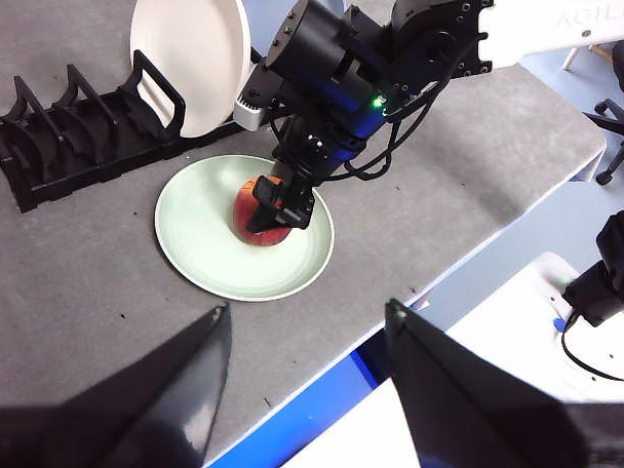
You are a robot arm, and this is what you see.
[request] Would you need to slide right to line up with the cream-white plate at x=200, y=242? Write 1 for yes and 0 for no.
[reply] 0
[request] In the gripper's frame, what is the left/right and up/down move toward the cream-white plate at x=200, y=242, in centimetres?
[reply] Go 12.0 cm left and 12.9 cm down.
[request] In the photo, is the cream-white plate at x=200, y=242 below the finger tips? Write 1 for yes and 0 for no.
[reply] 0.
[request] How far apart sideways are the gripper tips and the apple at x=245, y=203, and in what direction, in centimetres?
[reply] 6.8 cm left.
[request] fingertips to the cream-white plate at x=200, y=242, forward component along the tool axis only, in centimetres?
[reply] Roughly 35.7 cm.
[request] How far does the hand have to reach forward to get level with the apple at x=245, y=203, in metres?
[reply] About 0.357 m along the axis.
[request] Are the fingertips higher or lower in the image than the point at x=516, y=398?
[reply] In the image, the fingertips appear higher than the point at x=516, y=398.
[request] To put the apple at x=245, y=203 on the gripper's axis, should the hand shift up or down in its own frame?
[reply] It's down.
